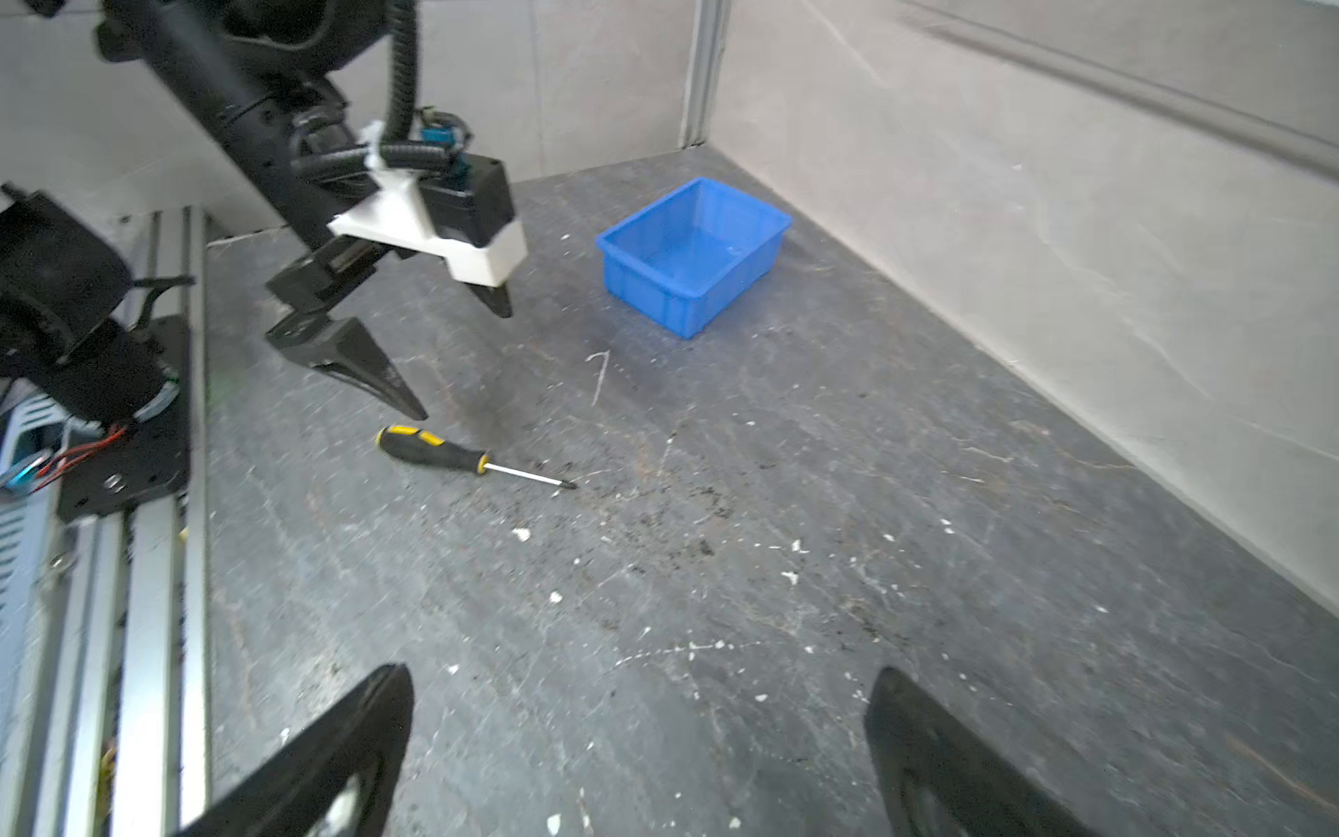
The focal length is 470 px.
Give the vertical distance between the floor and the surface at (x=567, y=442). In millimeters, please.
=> 0
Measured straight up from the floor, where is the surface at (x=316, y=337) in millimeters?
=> 143
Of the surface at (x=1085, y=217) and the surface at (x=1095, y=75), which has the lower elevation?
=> surface at (x=1085, y=217)
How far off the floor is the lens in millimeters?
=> 322
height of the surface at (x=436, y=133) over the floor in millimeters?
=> 233
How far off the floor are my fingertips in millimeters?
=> 217
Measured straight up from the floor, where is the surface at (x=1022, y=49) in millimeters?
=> 217
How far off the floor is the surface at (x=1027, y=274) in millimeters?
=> 67
